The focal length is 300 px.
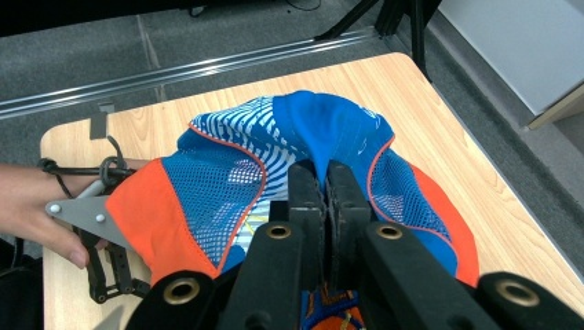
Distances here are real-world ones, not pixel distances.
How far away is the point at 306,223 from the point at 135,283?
290mm

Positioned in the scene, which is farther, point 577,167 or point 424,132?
point 577,167

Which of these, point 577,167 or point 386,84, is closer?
point 386,84

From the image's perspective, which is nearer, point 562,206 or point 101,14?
point 562,206

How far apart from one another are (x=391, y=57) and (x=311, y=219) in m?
0.550

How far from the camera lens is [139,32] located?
4.550ft

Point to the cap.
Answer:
(226,184)

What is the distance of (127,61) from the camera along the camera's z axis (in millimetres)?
1300

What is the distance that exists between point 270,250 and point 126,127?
43.8 centimetres

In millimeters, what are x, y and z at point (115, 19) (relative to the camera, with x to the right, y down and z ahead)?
(-834, -694, 1407)

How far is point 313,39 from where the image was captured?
1.478 metres

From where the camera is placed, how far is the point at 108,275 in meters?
0.323

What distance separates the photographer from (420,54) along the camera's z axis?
4.362 ft

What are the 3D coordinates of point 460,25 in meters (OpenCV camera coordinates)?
(0.841, -0.696, 1.467)

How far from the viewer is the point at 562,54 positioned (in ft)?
3.683

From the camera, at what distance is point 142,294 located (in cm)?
30.2

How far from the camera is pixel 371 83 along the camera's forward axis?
1.688 ft

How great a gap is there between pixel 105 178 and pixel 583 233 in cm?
155.0
